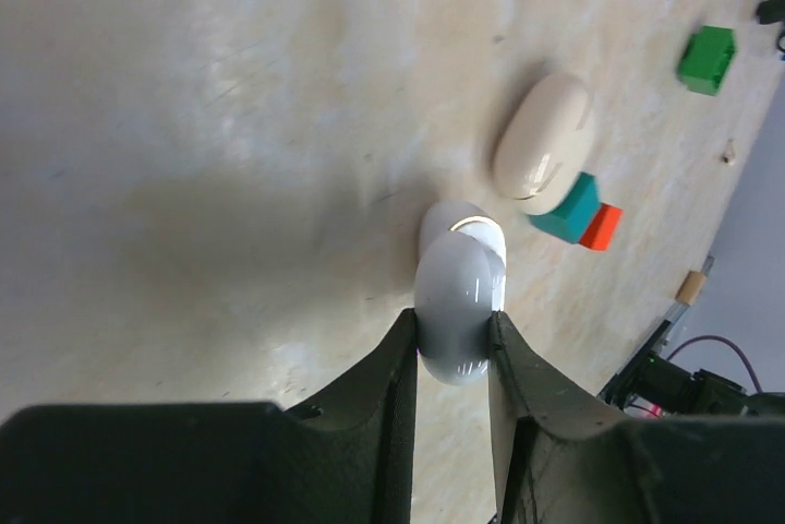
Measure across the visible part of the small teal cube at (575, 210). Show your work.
Actual size ≈ 2.8 cm
Endpoints: (549, 232), (597, 193)
Apparent size = sqrt((597 - 549)^2 + (232 - 193)^2) = 62 px
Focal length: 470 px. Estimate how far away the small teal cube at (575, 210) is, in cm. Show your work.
Depth = focal length * actual size / apparent size = 470 * 2.8 / 62 = 21.2 cm
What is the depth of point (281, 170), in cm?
11.8
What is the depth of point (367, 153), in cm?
13.7
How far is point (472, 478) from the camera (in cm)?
33.3
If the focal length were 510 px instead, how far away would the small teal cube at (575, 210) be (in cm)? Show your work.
Depth = focal length * actual size / apparent size = 510 * 2.8 / 62 = 23.0 cm
